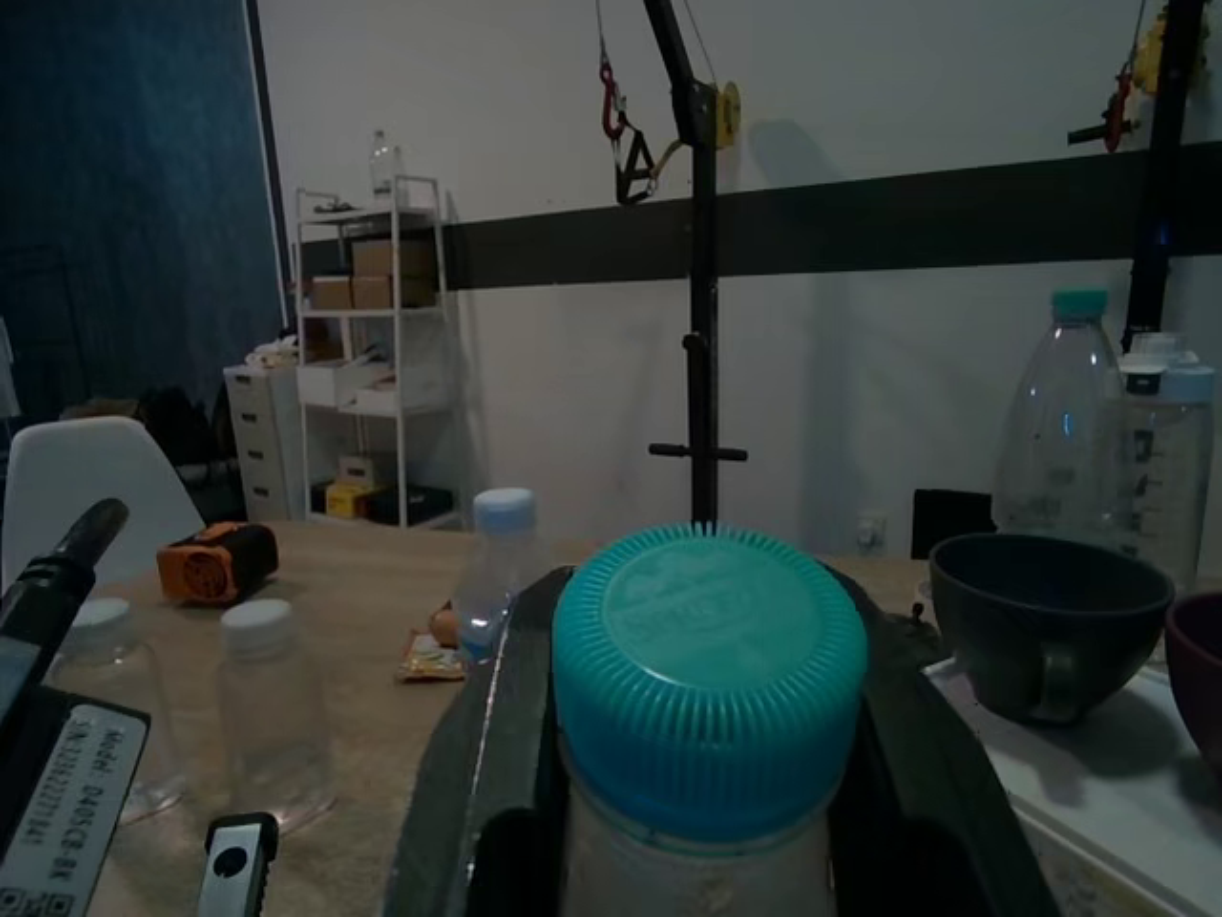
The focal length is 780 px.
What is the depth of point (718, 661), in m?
0.065
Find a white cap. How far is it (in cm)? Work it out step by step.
Location: (256, 629)
Edge pixels: (257, 600), (257, 656)
Apparent span = 656 − 600 = 56 px
Actual span ≈ 3.3 cm
Depth = focal length × actual span ÷ apparent span = 780 × 3.3 ÷ 56 = 46.0 cm
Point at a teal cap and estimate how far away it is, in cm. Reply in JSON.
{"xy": [1072, 304], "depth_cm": 49.7}
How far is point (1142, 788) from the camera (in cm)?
30.2
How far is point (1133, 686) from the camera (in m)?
0.369
